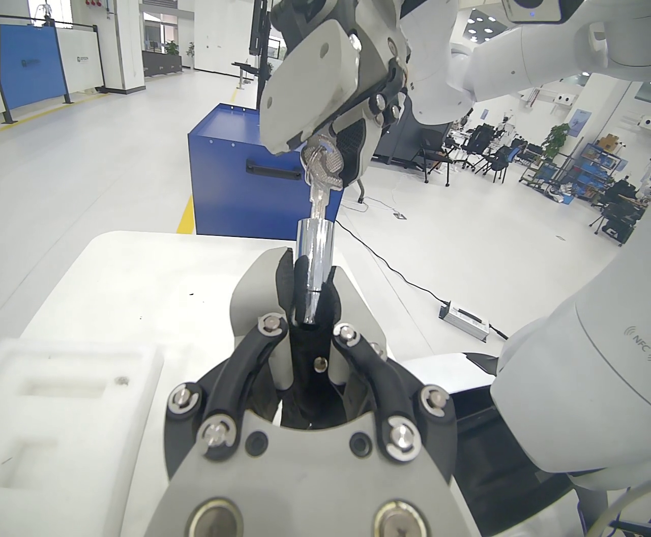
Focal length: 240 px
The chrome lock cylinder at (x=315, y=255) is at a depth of 12 cm.
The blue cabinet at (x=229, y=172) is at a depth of 61 cm.
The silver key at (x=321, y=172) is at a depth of 13 cm.
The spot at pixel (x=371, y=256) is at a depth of 191 cm.
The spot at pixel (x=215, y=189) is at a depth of 63 cm.
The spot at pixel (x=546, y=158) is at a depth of 492 cm.
